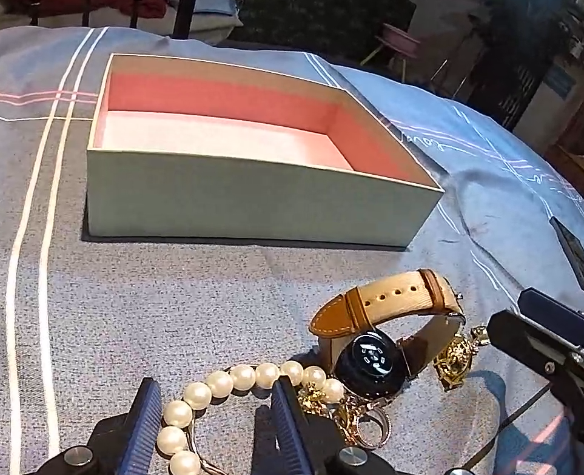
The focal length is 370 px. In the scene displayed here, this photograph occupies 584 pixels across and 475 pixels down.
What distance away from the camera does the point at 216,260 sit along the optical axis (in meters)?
0.173

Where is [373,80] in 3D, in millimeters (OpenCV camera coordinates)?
(134, -246, 541)

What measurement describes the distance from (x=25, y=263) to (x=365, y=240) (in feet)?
0.596

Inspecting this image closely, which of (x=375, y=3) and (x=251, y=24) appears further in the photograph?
(x=375, y=3)

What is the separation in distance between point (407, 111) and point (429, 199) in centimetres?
31.3

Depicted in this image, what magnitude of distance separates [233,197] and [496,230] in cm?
27.6

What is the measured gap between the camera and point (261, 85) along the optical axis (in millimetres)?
283

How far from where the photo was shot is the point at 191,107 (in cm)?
27.7

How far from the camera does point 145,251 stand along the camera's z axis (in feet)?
0.530

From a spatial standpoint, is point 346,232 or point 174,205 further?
point 346,232

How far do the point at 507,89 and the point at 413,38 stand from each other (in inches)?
32.26

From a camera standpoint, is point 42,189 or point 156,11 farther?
point 156,11

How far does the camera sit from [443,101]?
2.092 ft

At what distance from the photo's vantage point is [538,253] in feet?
1.090

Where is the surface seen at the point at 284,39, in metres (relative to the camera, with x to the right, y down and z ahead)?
(0.011, -1.391, 2.359)

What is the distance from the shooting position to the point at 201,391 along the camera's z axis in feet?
0.370

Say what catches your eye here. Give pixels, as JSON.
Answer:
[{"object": "pearl bracelet", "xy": [213, 429]}]

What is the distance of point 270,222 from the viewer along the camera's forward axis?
190mm
